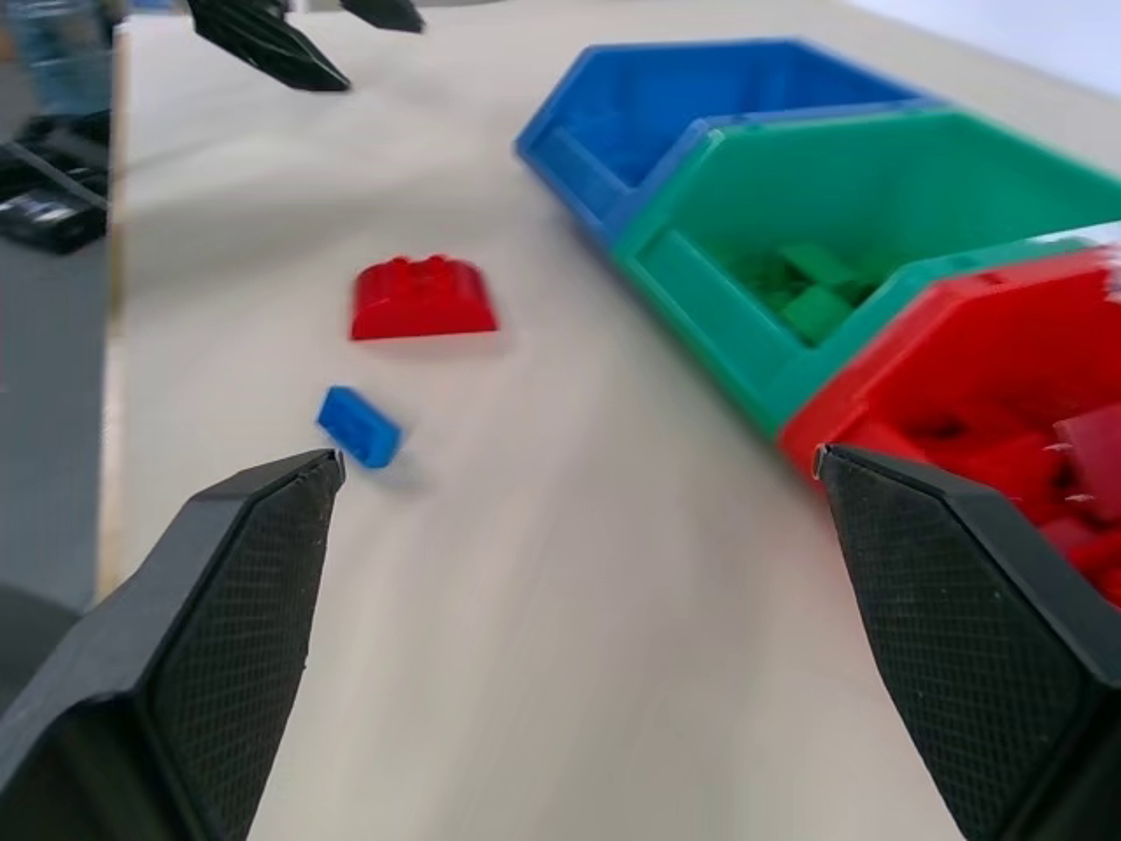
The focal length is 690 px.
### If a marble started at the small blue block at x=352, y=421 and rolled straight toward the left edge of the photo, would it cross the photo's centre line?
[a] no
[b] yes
a

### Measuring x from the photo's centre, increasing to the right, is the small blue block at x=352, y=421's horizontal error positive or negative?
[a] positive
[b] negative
b

